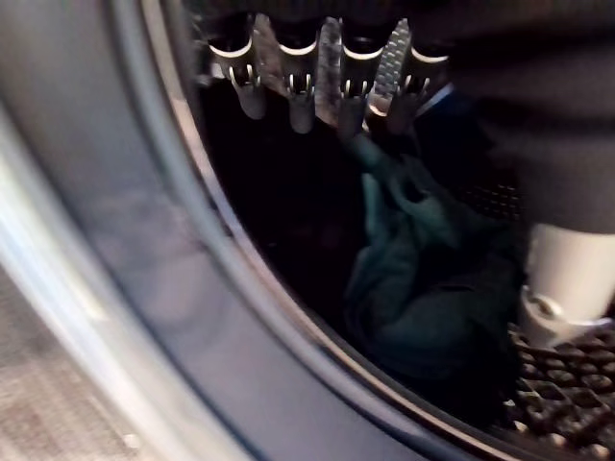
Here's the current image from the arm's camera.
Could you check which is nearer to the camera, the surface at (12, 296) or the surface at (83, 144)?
the surface at (12, 296)
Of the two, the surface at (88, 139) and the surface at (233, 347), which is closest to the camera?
the surface at (233, 347)
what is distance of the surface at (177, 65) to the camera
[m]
approximately 0.092 m
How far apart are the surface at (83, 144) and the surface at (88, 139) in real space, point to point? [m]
approximately 0.003 m
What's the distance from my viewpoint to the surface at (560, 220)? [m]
approximately 0.052 m
